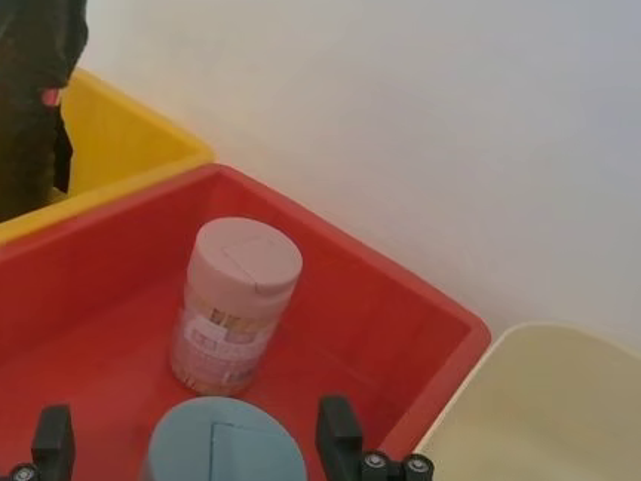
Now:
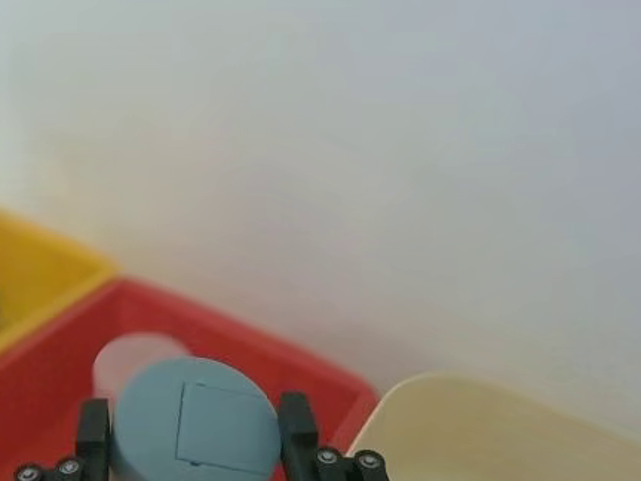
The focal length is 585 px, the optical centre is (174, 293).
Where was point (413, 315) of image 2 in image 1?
[526, 265]
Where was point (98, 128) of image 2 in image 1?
[214, 3]
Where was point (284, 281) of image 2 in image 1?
[385, 206]
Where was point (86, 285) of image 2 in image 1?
[182, 163]
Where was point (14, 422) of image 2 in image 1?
[86, 289]
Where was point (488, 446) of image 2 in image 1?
[591, 413]
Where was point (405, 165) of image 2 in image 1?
[574, 91]
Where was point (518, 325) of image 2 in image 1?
out of view
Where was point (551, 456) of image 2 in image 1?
out of view
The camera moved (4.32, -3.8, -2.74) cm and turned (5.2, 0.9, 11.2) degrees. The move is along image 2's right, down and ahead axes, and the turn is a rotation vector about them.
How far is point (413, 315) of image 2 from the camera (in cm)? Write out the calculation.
Same point in image 1: (526, 265)
Lens distortion: small
Corrected for the turn = (526, 265) rotated by (-5.2, -0.9, -11.2) degrees = (505, 252)
Parallax in x = 505 - 413 = 92 px
Pixels from centre = 505 - 174 = 331 px
Depth = (focal length * move right - pixels from centre * move ahead) / parallax = (585 * 4.32 - 331 * (-2.74)) / 92 = (2527.2 - (-906.94)) / 92 = 3434.14 / 92 = 37.3 cm
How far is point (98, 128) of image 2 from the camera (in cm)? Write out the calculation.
Same point in image 1: (214, 3)
Lens distortion: small
Corrected for the turn = (214, 3) rotated by (-5.2, -0.9, -11.2) degrees = (154, 65)
Parallax in y = 65 - 128 = -63 px
Pixels from centre = 65 - 293 = -228 px
Depth = (focal length * move down - pixels from centre * move ahead) / parallax = (585 * (-3.8) - (-228) * (-2.74)) / (-63) = (-2223 - 624.72) / (-63) = -2847.72 / (-63) = 45.2 cm
